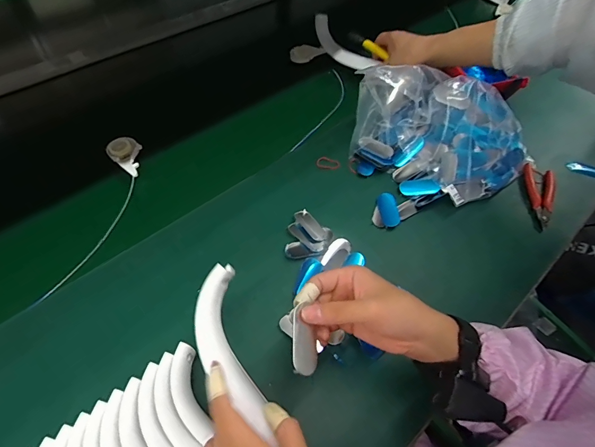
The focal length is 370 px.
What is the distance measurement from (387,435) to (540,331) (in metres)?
0.411

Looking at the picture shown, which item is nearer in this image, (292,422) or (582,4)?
(292,422)

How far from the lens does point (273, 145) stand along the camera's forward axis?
732mm

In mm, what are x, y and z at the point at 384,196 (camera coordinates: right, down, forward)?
(131, -40, 554)

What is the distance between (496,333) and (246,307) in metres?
0.349

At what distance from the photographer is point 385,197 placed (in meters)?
0.553

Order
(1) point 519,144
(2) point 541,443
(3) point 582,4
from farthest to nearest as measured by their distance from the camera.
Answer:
1. (1) point 519,144
2. (3) point 582,4
3. (2) point 541,443

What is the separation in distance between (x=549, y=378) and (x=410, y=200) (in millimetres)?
285

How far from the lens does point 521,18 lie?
501mm

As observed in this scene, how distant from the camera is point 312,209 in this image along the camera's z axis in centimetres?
57.4

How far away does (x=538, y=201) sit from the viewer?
57.1cm

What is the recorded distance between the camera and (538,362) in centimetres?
35.5

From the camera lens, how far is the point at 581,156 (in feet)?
2.177

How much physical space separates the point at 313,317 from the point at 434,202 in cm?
32.7

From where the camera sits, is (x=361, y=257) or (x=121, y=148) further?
(x=121, y=148)

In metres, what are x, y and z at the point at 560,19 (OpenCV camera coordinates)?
(0.339, -0.262, 0.475)

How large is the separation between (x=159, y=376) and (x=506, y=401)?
331 mm

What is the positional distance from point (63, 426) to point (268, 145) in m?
0.548

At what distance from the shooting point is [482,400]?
1.028 ft

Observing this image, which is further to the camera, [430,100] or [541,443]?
[430,100]

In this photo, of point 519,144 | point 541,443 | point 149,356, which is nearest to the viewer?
point 541,443

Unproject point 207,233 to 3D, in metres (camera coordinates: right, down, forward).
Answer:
(-0.139, 0.015, 0.567)

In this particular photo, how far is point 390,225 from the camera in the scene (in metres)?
0.526
